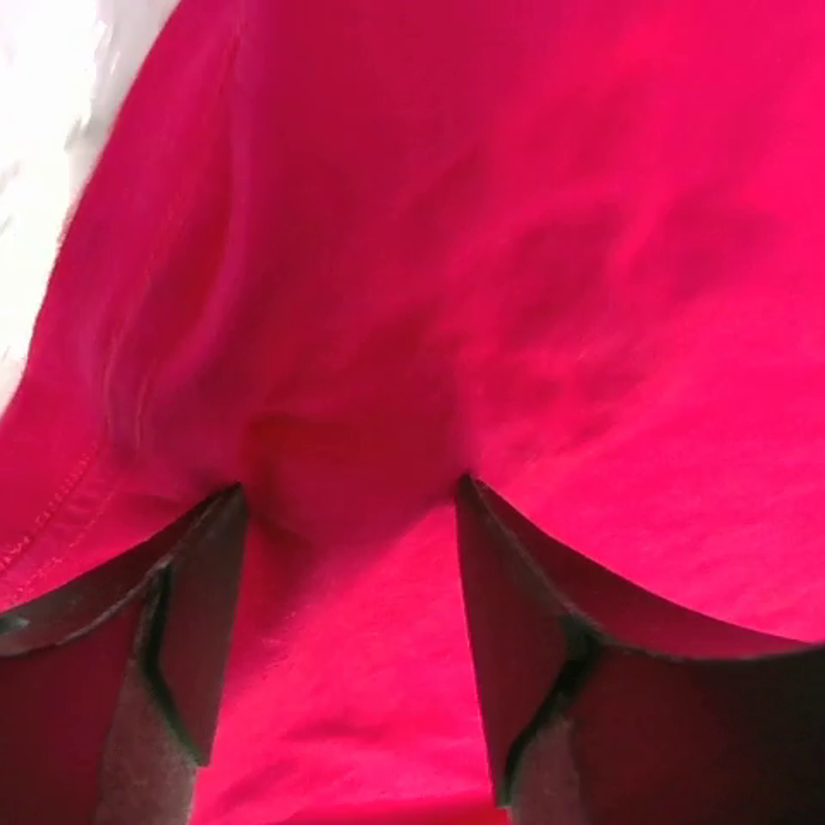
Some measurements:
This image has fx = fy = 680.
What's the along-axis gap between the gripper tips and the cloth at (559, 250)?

3.2 cm

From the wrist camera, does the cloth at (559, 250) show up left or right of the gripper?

right

